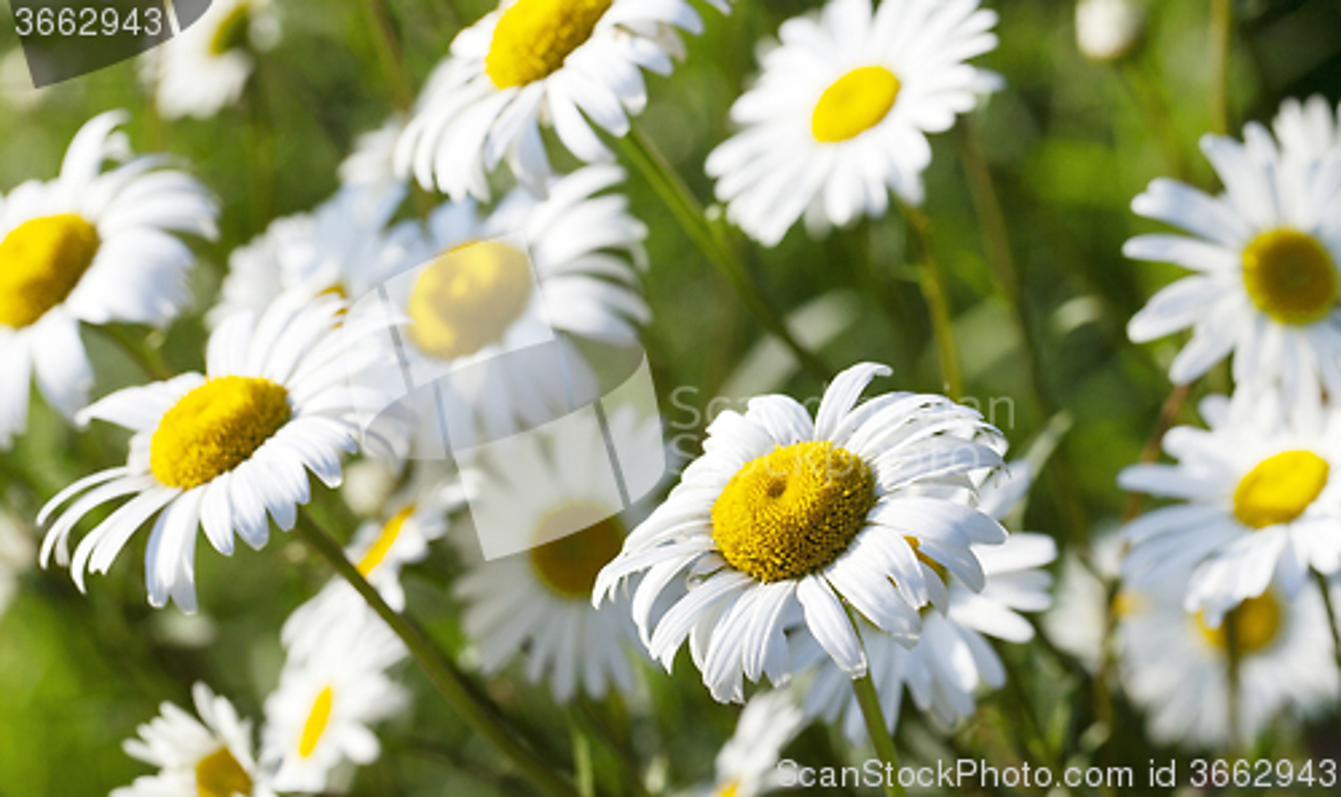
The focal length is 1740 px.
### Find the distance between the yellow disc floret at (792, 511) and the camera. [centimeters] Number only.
17.1

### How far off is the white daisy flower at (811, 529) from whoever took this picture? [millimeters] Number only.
171

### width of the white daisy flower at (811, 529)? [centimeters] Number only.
4.0

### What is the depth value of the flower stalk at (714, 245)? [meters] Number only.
0.221

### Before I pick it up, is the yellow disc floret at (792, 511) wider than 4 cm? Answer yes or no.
No

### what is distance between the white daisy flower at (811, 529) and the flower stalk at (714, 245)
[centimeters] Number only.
6.0

